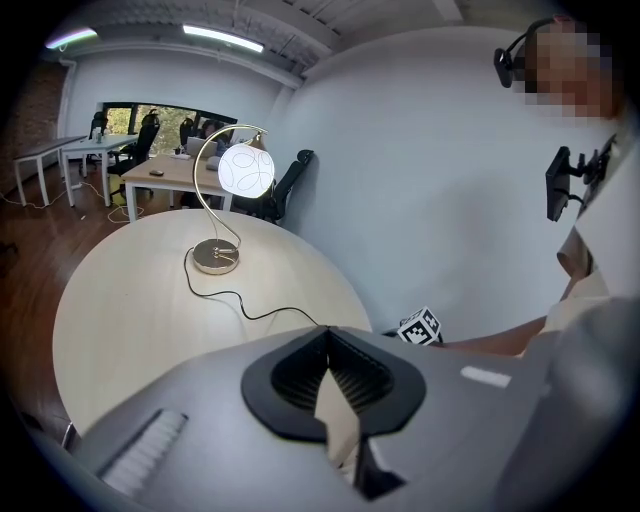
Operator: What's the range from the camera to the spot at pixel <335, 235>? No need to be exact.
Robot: 118 cm.
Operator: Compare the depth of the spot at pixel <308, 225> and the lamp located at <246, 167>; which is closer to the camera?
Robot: The lamp located at <246, 167>.
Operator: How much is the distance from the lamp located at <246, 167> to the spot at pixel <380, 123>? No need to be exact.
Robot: 111 cm.
